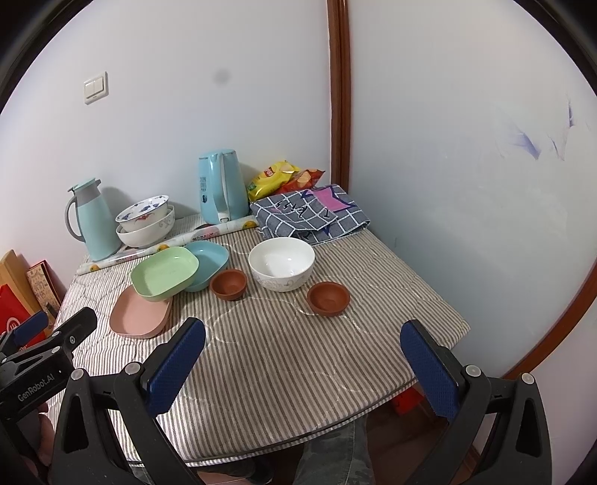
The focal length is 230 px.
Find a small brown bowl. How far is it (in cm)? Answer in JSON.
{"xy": [328, 299], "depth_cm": 40.0}
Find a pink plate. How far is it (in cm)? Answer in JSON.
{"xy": [135, 317], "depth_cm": 35.6}
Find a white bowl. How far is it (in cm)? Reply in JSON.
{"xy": [280, 263], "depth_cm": 46.2}
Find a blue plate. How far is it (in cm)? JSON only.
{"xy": [212, 256], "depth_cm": 49.8}
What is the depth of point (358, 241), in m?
0.561
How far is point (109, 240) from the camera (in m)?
0.505
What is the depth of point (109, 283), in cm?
43.2
